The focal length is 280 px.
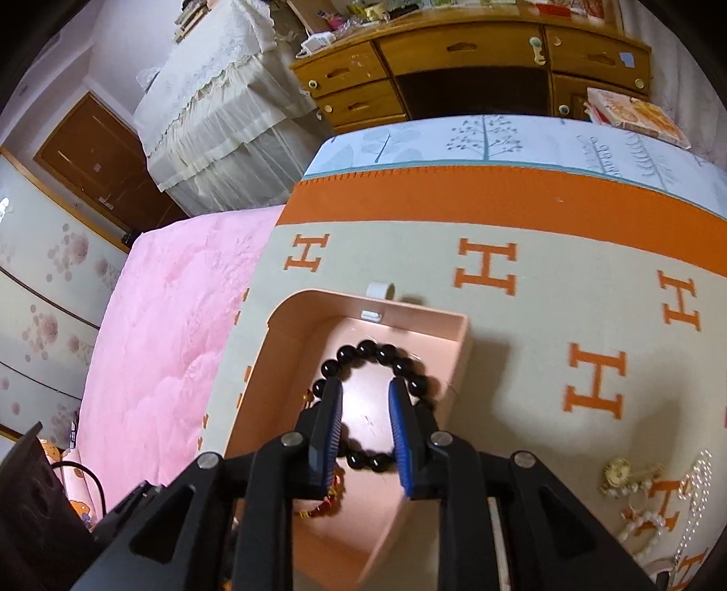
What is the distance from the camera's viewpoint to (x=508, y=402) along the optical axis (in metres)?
0.15

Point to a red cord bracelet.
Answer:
(325, 507)

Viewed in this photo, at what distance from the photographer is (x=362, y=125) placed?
89.0cm

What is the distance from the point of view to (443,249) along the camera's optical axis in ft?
0.69

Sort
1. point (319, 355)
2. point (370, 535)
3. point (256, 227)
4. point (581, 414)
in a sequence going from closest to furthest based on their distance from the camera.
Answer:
point (581, 414) → point (370, 535) → point (319, 355) → point (256, 227)

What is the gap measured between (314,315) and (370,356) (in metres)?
0.06

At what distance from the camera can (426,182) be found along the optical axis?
24.5cm

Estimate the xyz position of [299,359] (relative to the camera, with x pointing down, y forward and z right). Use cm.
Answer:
(3.7, 21.5, -5.2)

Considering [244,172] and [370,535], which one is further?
[244,172]

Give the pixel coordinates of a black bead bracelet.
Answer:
(376, 355)

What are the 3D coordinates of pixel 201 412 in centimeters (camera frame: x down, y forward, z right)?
(19.0, 44.2, -31.2)

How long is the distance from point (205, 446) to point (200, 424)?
0.25 metres

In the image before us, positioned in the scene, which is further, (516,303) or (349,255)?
(349,255)

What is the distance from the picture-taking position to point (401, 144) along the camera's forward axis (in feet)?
0.95

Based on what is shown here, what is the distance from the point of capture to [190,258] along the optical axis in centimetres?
69.1

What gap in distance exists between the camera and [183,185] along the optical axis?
144.7 centimetres

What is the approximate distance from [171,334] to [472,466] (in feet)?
2.50

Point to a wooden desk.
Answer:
[476,55]

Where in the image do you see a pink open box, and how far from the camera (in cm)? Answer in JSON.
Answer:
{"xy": [273, 364], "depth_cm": 19.6}

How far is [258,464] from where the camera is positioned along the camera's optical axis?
64mm

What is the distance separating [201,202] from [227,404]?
6.002ft
